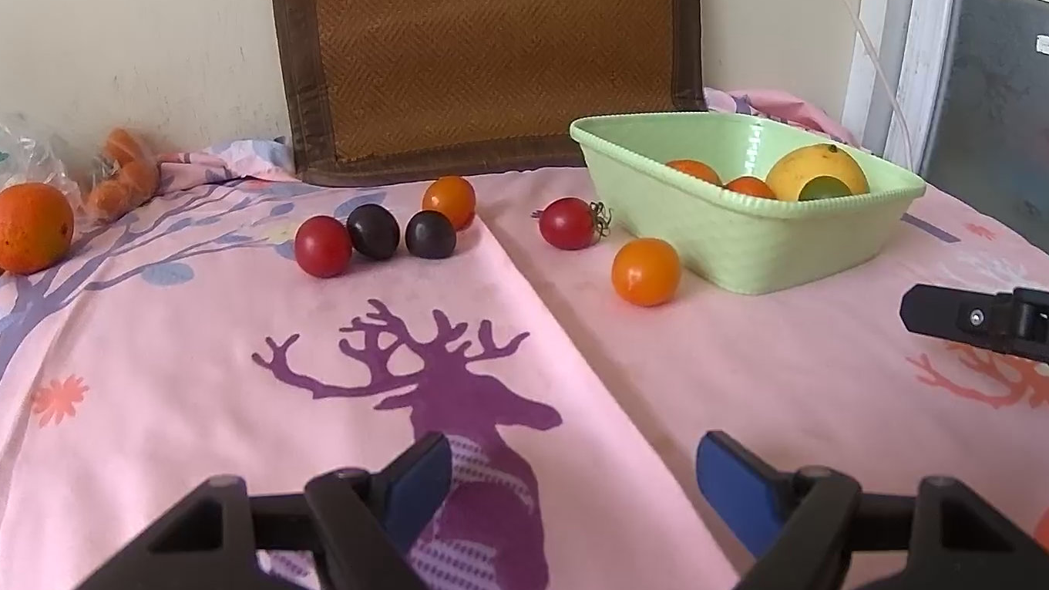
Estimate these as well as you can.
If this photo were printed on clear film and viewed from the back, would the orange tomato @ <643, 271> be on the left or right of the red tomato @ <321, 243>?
left
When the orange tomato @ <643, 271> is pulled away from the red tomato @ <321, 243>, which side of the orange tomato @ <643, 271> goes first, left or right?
right
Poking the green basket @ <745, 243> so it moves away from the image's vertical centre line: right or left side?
left
